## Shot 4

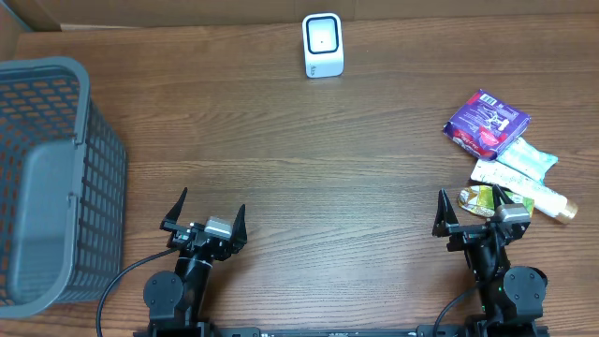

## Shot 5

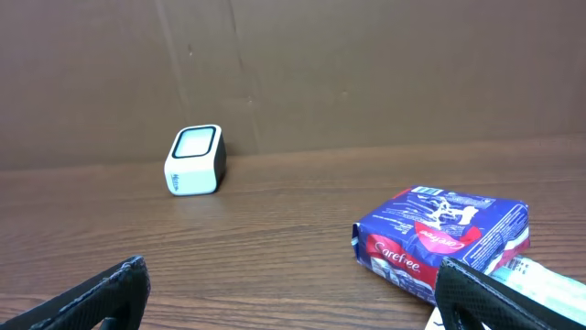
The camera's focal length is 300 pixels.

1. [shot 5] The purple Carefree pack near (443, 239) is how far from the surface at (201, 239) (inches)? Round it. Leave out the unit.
12
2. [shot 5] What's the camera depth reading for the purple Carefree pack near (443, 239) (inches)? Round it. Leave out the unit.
10
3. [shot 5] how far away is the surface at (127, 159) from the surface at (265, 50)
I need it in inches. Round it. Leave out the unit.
17
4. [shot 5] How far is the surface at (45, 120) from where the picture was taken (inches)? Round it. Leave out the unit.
28
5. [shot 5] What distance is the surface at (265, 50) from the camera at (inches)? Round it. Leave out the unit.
23
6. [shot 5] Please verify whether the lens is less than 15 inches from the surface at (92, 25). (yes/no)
No.
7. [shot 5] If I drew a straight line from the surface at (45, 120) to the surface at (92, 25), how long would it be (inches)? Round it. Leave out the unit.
11
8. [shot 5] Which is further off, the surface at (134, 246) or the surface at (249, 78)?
surface at (249, 78)
